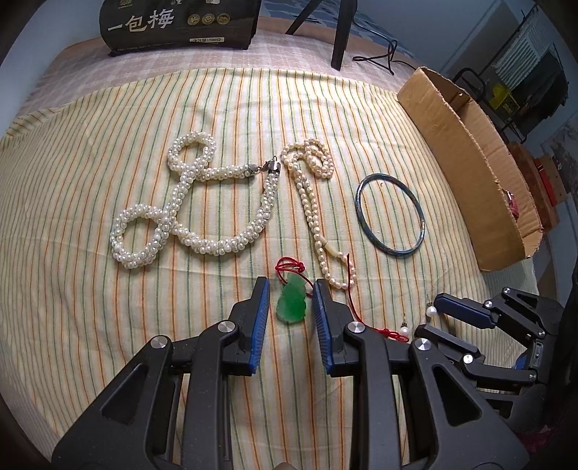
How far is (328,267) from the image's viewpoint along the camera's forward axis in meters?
0.14

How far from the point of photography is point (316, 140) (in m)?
0.17

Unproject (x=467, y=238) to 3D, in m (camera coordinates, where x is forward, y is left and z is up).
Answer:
(0.183, -0.191, -0.011)

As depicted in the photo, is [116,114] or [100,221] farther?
[116,114]

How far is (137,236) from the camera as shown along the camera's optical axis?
11.2 centimetres

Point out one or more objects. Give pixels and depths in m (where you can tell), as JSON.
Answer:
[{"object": "striped cloth", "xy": [90, 188]}, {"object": "cardboard box", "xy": [466, 174], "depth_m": 0.173}]

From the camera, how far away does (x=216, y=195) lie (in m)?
0.14

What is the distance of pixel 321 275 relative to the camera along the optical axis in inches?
5.22

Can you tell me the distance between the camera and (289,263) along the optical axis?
13.1 centimetres

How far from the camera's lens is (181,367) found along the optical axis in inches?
2.42

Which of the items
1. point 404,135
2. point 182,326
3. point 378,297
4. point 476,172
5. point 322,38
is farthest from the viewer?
point 322,38

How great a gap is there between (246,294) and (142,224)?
0.08 m

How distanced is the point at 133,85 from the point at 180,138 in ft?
0.38

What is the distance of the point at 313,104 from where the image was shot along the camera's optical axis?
0.19 metres

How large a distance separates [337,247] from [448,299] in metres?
0.10

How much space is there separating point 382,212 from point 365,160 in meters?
0.05

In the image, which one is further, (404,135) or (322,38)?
(322,38)

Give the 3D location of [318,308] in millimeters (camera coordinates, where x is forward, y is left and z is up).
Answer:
(97, -13, -37)
